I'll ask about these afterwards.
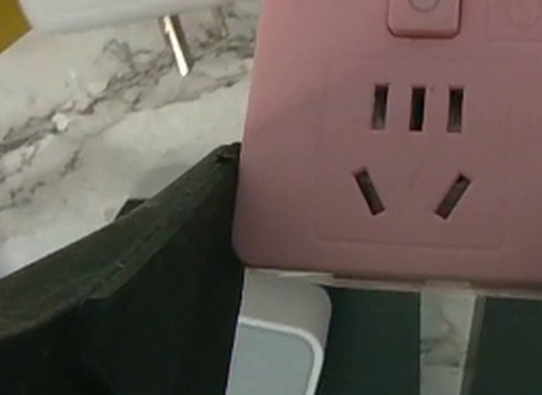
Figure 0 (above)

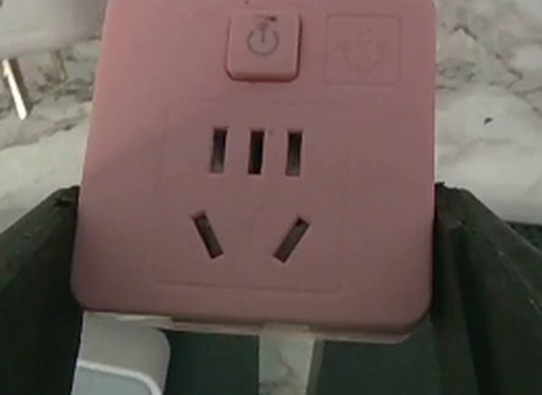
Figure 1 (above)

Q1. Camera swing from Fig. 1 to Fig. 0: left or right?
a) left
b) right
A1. a

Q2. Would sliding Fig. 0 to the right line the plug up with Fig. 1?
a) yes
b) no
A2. b

